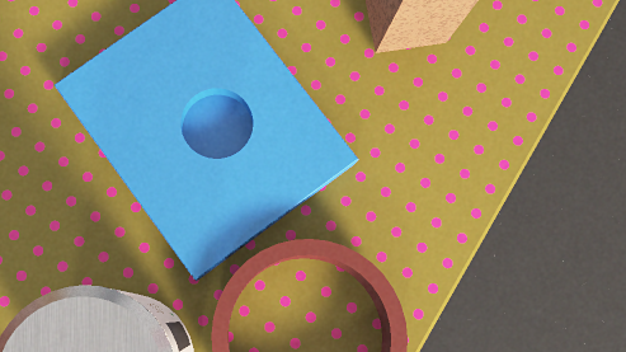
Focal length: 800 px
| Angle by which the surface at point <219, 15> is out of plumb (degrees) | 90 degrees |
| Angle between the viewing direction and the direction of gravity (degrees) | 11 degrees |
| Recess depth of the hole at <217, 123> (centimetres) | 1.2 cm |
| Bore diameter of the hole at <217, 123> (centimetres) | 3.6 cm |
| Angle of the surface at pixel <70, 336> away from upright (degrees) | 90 degrees |
